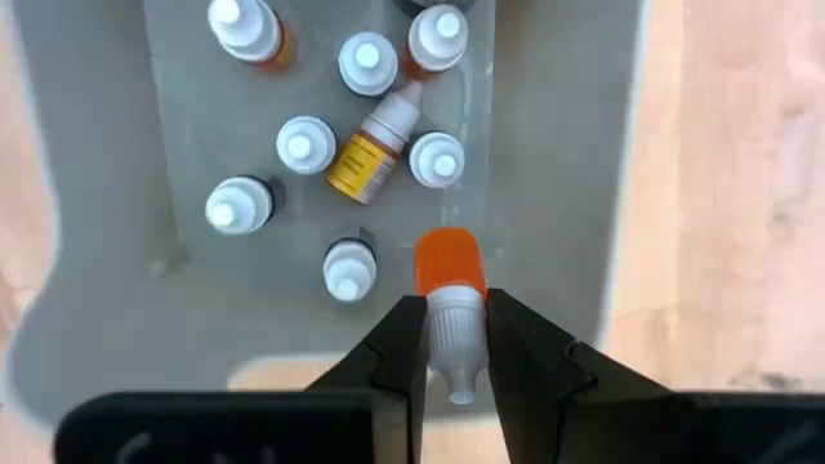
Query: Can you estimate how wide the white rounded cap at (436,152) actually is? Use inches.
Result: 0.7 inches
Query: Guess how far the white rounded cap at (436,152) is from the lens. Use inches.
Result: 5.3 inches
